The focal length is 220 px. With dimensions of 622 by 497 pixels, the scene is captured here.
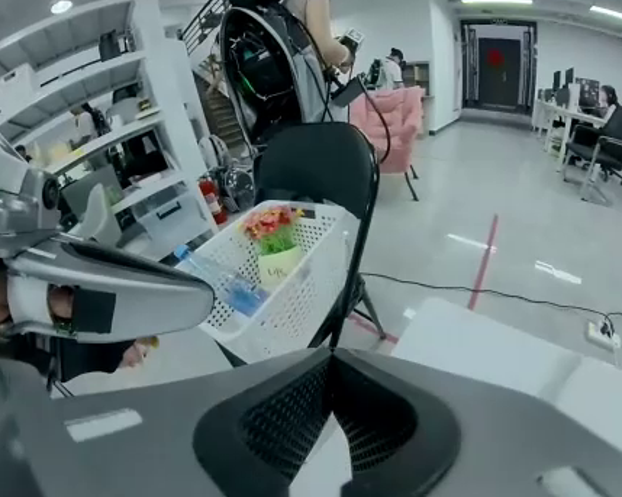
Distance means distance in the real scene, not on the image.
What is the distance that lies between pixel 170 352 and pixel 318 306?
103.7cm

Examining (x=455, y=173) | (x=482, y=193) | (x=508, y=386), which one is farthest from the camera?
(x=455, y=173)

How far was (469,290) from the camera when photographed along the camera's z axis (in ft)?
2.93

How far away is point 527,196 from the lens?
1.34 metres

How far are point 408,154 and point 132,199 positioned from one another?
191.7 cm

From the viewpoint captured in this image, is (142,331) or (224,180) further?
(224,180)

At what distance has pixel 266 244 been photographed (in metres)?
0.54

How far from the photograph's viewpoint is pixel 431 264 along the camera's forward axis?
1079mm

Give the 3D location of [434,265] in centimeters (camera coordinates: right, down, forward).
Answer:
(66.0, 9.8, 106.9)

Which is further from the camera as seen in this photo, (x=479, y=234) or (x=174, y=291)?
(x=479, y=234)

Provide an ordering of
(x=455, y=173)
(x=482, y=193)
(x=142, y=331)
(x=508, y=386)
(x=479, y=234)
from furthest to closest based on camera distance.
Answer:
(x=455, y=173) → (x=482, y=193) → (x=479, y=234) → (x=508, y=386) → (x=142, y=331)

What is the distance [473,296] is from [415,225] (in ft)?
2.12

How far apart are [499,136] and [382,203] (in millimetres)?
3375

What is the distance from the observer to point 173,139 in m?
1.52

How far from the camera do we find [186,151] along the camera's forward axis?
161.2 cm

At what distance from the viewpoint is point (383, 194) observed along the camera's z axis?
1.80 metres

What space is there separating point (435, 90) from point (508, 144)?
148.2 cm

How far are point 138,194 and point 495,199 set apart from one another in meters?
2.62

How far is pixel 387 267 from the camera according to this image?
114.4 cm

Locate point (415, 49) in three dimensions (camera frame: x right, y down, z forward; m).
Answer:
(1.614, -3.226, 2.531)

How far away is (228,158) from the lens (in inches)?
90.99

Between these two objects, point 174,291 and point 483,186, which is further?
point 483,186

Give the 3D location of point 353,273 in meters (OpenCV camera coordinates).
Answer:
(0.089, 0.053, 0.462)
